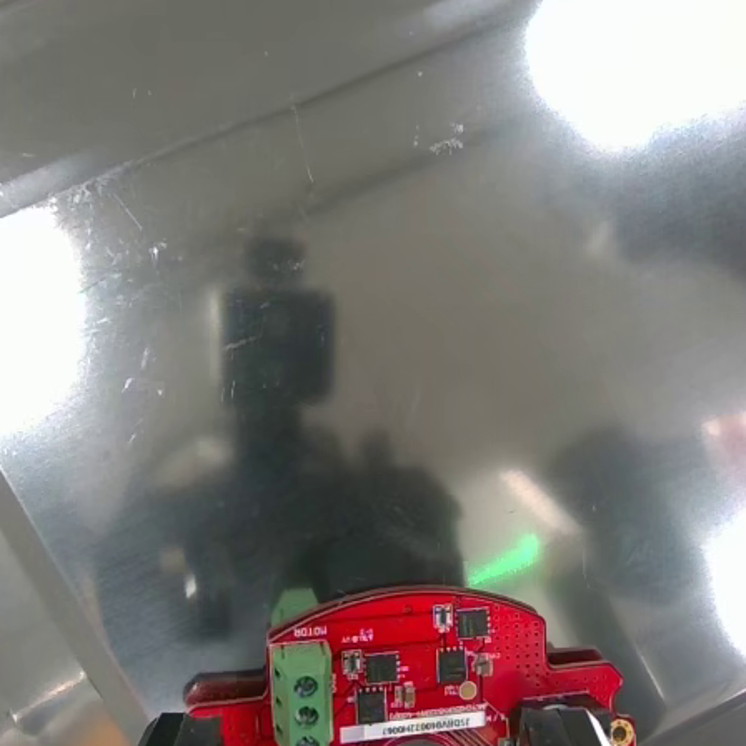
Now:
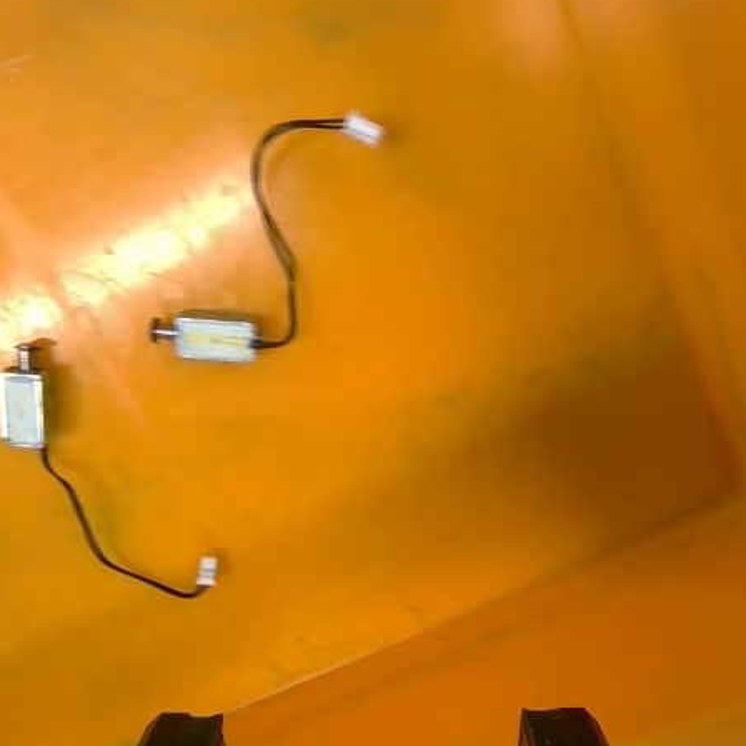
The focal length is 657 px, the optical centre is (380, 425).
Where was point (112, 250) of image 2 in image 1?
out of view
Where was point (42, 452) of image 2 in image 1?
out of view
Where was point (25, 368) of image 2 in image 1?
out of view
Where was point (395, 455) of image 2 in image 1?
out of view
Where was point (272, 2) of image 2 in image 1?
out of view
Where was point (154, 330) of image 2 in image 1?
out of view
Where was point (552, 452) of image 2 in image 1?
out of view
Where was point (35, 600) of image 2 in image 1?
out of view
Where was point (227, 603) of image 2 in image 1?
out of view
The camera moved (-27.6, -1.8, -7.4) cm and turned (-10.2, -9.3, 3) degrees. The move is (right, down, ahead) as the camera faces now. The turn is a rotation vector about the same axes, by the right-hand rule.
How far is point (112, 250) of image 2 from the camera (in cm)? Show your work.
Same point in image 1: out of view, so can't triangulate
Depth: about 17.6 cm
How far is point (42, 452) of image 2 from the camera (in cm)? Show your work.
Same point in image 1: out of view, so can't triangulate
Depth: about 19.4 cm
